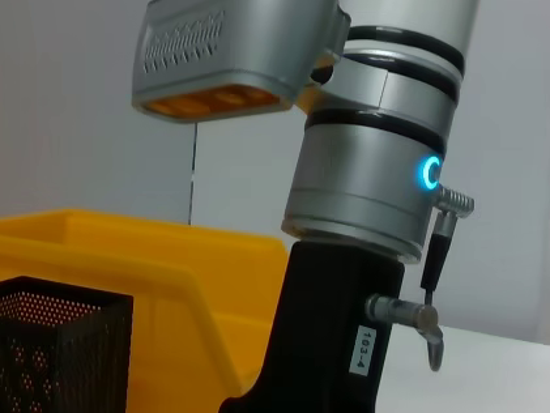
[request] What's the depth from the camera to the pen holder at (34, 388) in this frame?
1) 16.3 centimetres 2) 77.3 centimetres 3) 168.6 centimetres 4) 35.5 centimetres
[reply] 4)
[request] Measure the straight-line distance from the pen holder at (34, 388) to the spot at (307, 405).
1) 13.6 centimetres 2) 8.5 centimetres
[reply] 1)
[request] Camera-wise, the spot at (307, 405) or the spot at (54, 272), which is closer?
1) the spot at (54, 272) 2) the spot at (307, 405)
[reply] 2)
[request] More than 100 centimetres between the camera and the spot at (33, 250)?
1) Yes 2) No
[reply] 2)
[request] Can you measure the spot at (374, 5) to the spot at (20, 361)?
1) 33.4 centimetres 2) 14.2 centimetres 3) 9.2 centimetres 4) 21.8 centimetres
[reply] 4)
